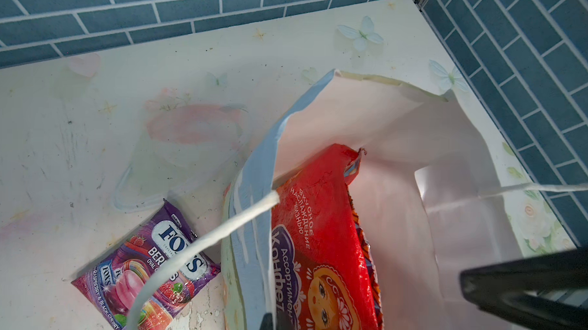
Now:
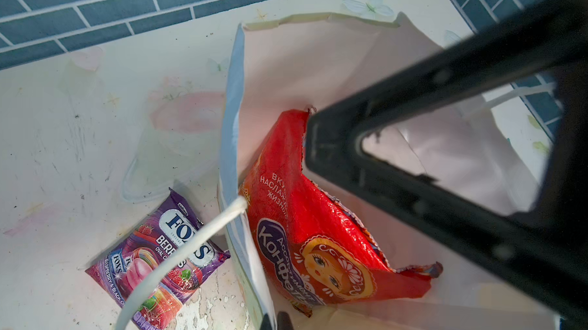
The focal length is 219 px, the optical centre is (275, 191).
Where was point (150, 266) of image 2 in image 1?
[141, 279]
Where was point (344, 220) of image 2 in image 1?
moved
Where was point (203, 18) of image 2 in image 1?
[203, 32]
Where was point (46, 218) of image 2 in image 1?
[31, 226]
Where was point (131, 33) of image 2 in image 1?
[130, 42]
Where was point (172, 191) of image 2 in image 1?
[166, 201]
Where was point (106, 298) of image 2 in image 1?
[92, 312]
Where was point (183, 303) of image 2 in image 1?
[173, 317]
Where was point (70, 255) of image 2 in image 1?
[55, 265]
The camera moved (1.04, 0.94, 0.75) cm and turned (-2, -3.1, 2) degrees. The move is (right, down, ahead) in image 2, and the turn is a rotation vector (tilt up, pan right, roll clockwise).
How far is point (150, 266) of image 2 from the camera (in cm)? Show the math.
Match in image 1: (141, 279)
Lens distortion: small, but non-square pixels can throw off triangulation
Depth by eye ≈ 29.8 cm
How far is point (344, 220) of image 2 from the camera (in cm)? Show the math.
Match in image 1: it moved, so can't triangulate
Depth by eye ≈ 12.9 cm
